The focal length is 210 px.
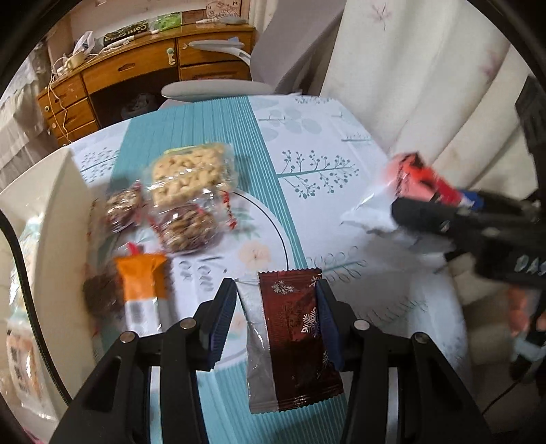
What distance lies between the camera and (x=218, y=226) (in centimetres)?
20.3

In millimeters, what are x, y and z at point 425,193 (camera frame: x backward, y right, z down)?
(-109, 98, -19)

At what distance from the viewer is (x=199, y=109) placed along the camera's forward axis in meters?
0.32

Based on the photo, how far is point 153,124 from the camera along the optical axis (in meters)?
0.29

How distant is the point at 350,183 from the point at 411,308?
0.606ft

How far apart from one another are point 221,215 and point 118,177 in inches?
7.00

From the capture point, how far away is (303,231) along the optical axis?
22.9 cm

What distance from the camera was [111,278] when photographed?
0.16 meters

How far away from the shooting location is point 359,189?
274mm

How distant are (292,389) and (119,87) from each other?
1.61 meters

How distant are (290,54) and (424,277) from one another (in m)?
0.56

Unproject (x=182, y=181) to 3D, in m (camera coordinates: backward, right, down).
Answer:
(-0.205, -0.095, -0.043)

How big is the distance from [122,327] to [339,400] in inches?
8.88

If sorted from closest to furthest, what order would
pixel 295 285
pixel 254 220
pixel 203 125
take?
pixel 295 285
pixel 254 220
pixel 203 125

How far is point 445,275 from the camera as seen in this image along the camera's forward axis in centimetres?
22.7

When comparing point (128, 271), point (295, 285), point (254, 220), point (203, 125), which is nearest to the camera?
point (295, 285)

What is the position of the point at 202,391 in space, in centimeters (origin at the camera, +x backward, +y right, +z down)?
(-13.5, -6.3, 15.1)

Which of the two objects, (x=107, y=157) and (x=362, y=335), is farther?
(x=107, y=157)

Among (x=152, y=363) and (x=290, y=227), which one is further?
(x=290, y=227)

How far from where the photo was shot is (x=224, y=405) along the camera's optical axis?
13.1 centimetres

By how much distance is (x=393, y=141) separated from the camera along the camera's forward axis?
0.32m

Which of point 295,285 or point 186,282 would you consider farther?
point 186,282

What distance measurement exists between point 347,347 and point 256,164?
24.4 cm
